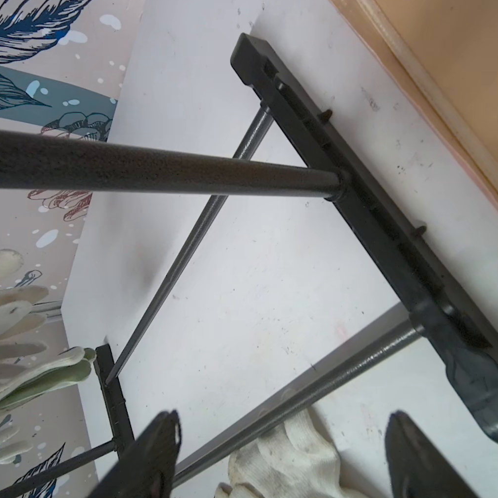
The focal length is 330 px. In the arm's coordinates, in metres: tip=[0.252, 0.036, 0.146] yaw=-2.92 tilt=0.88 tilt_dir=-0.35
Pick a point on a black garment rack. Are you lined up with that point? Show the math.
Black garment rack: at (392, 247)
Where the gripper would land if it went straight down: (434, 335)
Gap right in the picture: about -0.023 m
Gap up in the picture: about 0.043 m
Picture right, in the arm's axes = (cos(yaw), sin(yaw)) = (cos(-2.92), sin(-2.92)) = (-0.976, -0.220)
Picture up, in the arm's axes = (-sin(yaw), cos(yaw)) = (0.220, -0.976)
Move = gap right * picture right + gap up * picture up = -0.023 * (-0.976, -0.220) + 0.043 * (0.220, -0.976) = (0.032, -0.037) m
New position = tip + move = (0.252, 0.036) + (0.032, -0.037) = (0.284, -0.001) m
Length of the move = sqrt(0.032^2 + (-0.037)^2) = 0.049 m
Lined up (within 0.02 m)? 0.049 >= 0.02, so no
